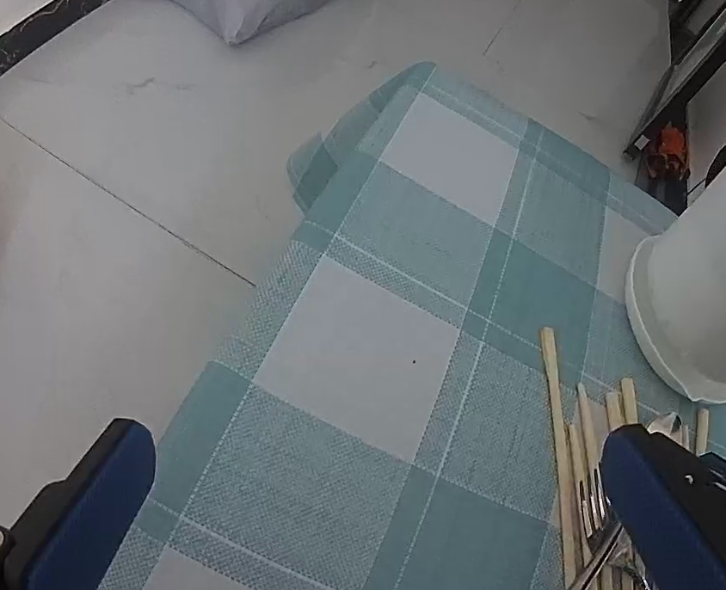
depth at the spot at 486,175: 11.9 in
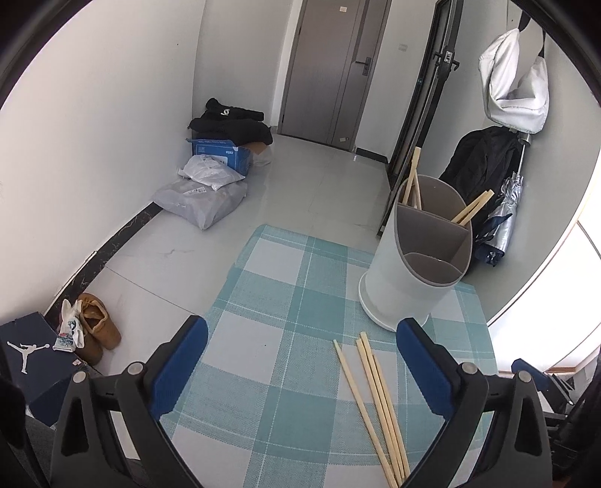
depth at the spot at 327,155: 79.8 in
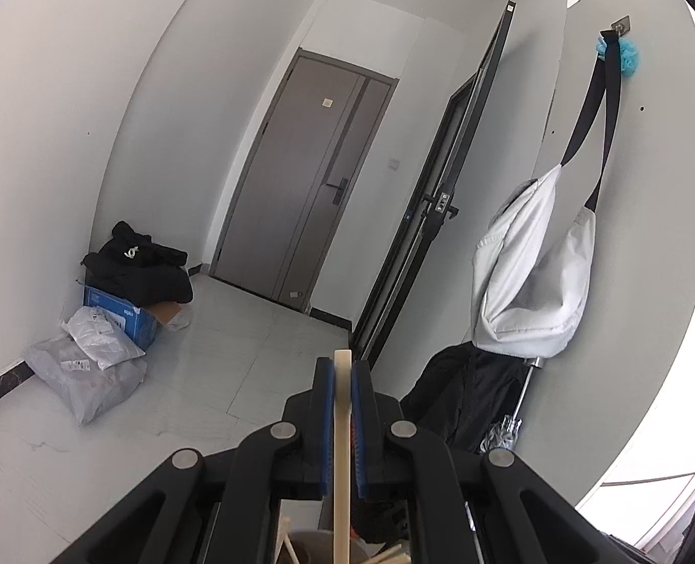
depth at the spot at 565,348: 15.5 in
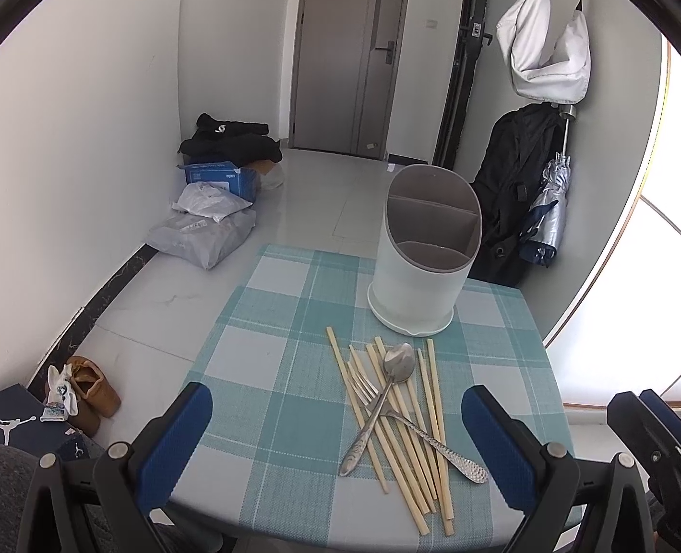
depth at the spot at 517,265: 21.6 in
